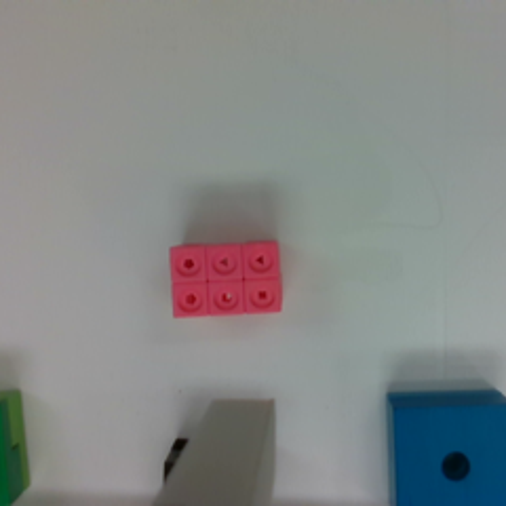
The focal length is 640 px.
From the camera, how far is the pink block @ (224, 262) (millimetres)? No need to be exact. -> Maybe 355 mm.
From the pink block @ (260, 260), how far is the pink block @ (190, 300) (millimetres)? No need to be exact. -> I'd say 44 mm.
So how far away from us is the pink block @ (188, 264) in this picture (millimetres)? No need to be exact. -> I'd estimate 356 mm.
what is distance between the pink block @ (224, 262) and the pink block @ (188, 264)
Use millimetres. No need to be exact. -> About 20 mm.
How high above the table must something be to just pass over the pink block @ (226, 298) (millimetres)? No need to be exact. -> It reaches 38 mm.
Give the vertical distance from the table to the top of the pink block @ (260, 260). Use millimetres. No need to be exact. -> Its top is 38 mm up.
